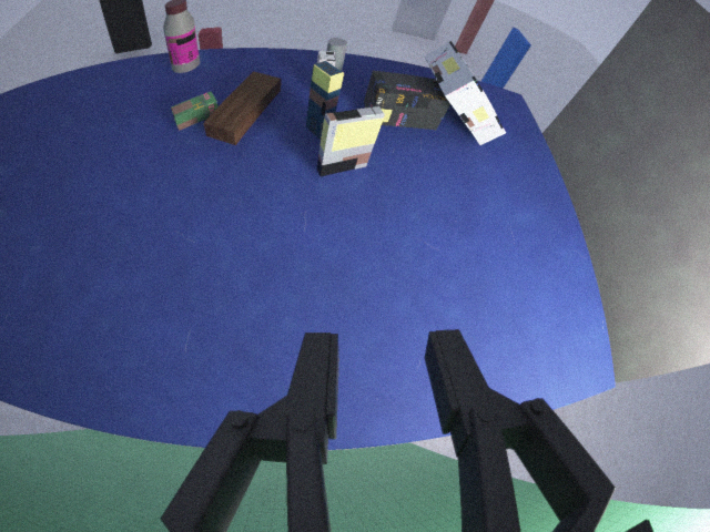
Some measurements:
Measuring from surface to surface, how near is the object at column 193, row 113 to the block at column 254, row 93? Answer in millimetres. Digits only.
7

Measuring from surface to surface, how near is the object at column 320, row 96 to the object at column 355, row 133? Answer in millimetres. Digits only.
40

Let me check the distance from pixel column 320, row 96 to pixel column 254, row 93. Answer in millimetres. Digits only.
98

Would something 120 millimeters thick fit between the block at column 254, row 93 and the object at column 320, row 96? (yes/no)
No

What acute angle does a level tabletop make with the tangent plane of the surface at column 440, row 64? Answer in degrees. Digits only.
51

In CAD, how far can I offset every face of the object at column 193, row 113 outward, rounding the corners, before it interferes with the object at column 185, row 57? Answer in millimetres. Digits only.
100

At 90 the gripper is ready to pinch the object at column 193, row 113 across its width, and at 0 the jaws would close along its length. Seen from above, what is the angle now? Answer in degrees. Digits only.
33

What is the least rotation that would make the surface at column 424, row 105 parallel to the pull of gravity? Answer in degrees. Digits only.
0

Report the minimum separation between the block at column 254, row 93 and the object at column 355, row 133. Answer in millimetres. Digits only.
98

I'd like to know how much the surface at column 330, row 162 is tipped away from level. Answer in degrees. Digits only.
90

